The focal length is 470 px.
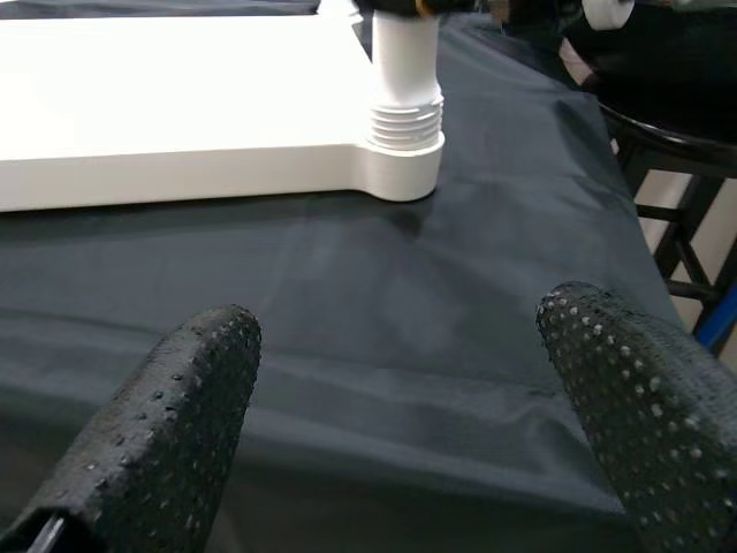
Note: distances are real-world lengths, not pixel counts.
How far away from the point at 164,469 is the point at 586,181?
0.36m

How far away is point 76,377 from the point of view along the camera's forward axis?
0.23 meters

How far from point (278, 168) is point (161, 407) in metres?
0.26

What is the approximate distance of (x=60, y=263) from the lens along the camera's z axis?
27.5cm

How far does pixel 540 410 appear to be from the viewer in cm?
21.2

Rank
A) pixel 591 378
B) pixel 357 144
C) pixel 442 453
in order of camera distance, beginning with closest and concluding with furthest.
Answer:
1. pixel 591 378
2. pixel 442 453
3. pixel 357 144

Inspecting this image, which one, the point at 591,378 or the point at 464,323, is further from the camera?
the point at 464,323

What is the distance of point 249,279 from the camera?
266 mm

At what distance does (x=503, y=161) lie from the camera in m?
0.37

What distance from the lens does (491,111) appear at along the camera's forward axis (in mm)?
444

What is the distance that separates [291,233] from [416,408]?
0.14m

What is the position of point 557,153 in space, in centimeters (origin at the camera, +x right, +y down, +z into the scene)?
(15.4, -10.1, 38.5)

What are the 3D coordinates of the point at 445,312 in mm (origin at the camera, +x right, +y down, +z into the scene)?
(39, 20, 251)

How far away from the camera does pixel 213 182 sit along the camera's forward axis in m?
0.30

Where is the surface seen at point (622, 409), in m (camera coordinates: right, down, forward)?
(0.040, 0.021, 0.074)

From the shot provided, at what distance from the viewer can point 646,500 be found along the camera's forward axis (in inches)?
2.72

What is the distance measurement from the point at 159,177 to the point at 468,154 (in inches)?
9.10

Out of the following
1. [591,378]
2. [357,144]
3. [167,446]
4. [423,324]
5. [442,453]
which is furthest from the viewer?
[357,144]

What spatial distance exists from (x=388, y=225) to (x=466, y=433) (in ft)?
0.47

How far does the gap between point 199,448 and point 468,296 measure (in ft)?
0.68

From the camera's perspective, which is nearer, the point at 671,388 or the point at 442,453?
the point at 671,388

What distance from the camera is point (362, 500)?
213 millimetres

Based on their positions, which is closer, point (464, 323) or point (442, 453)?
point (442, 453)
